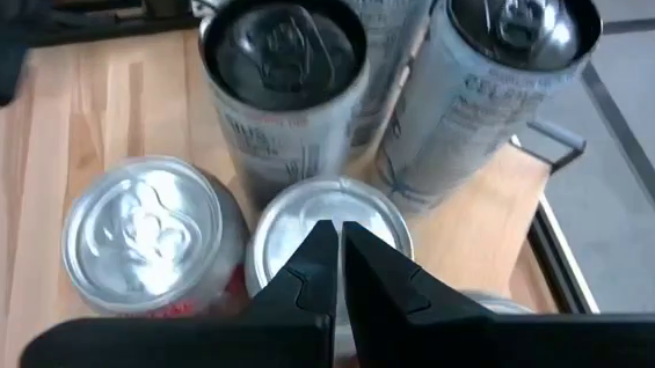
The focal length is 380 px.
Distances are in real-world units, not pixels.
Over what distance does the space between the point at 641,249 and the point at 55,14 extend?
1.667 metres

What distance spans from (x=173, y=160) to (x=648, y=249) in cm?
161.6

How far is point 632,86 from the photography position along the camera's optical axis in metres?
1.546

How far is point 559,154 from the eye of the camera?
0.893ft

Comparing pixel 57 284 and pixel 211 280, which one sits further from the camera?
pixel 57 284

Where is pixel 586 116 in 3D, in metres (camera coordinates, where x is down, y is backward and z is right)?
(-0.262, -1.476, 0.994)

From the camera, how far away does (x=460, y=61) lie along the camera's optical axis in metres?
0.130

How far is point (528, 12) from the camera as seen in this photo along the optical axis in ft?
0.432

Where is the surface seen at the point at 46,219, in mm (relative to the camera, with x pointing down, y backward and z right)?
(38, -385, -299)

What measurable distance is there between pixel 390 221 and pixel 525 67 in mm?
68

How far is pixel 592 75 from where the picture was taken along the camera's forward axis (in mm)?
1557

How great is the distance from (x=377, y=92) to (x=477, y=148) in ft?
0.202

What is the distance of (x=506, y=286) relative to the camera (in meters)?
0.251

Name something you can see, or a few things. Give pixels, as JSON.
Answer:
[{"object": "silver lid", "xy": [330, 216]}]

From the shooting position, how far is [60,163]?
0.410 m

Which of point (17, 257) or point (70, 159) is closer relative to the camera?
point (17, 257)

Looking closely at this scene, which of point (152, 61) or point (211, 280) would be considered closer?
point (211, 280)

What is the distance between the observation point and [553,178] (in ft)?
4.481
